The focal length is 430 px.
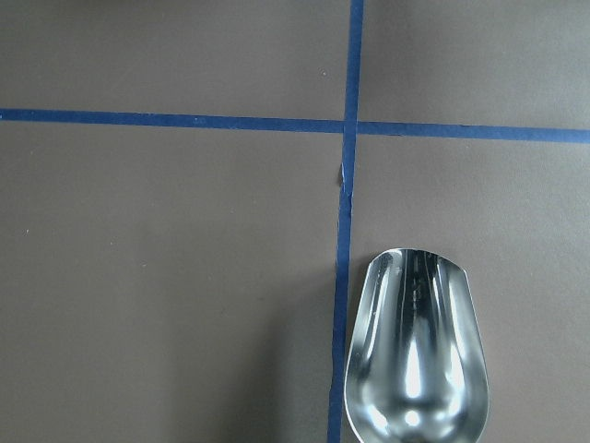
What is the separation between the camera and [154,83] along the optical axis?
34.5cm

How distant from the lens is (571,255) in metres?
0.324

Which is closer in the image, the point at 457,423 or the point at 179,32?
the point at 457,423

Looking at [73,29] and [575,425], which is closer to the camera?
[575,425]

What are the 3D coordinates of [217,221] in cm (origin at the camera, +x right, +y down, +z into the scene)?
(-6.3, 0.1, 33.9)

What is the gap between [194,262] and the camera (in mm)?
340

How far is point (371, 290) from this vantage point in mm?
318

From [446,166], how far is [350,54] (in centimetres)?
11.5

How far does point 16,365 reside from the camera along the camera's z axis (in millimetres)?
345

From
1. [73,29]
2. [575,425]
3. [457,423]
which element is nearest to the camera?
[457,423]

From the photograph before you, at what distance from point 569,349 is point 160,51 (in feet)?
1.296

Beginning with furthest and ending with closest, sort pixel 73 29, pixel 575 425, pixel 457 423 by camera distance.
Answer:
pixel 73 29 → pixel 575 425 → pixel 457 423

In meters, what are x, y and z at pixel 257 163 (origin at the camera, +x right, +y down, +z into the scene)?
(-0.031, -0.045, 0.339)

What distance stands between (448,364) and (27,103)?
38.9cm

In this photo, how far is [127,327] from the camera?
0.341m

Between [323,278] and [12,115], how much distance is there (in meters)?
0.288

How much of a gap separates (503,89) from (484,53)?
0.105 feet

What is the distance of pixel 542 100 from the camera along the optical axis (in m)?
0.328

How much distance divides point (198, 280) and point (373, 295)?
13.7cm

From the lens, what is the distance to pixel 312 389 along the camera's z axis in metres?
0.332

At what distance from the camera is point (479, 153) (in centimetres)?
32.9

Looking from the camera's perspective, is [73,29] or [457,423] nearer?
[457,423]

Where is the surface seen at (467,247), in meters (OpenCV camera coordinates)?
(0.132, 0.021, 0.328)
